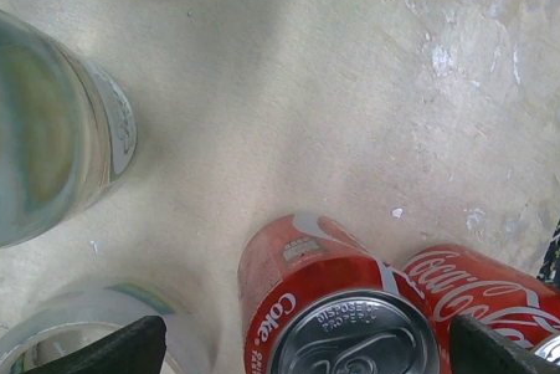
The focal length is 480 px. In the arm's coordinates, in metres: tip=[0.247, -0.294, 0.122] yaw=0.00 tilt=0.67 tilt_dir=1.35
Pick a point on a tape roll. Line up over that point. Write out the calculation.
Tape roll: at (193, 372)
Spot straight below the gripper: (306, 326)
Error right in the image ≈ -0.041 m
Error up in the image ≈ -0.041 m
Image right, in the arm's axes = (cos(yaw), sin(yaw)) = (cos(0.00), sin(0.00)) = (1.000, 0.000)
Image up, in the arm's axes = (-sin(yaw), cos(yaw)) = (0.000, 1.000)
Move = error right × image right + error up × image up = -0.041 × (1.000, 0.000) + (-0.041) × (0.000, 1.000) = (-0.041, -0.041) m
Target = tip + move = (0.247, -0.294) + (-0.041, -0.041) = (0.206, -0.335) m
Length of the move = √((-0.041)² + (-0.041)²) = 0.058 m
Lined up before the move (within 0.02 m)? 0.058 ≥ 0.02, so no
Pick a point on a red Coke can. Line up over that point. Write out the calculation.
Red Coke can: at (352, 367)
Spot straight below the gripper: (306, 326)
Error right in the image ≈ 0.013 m
Error up in the image ≈ -0.011 m
Image right, in the arm's axes = (cos(yaw), sin(yaw)) = (cos(0.00), sin(0.00)) = (1.000, 0.000)
Image up, in the arm's axes = (-sin(yaw), cos(yaw)) = (0.000, 1.000)
Move = error right × image right + error up × image up = 0.013 × (1.000, 0.000) + (-0.011) × (0.000, 1.000) = (0.013, -0.011) m
Target = tip + move = (0.247, -0.294) + (0.013, -0.011) = (0.260, -0.305) m
Length of the move = √(0.013² + (-0.011)²) = 0.017 m
Lined up before the move (within 0.02 m)? 0.017 < 0.02, so yes
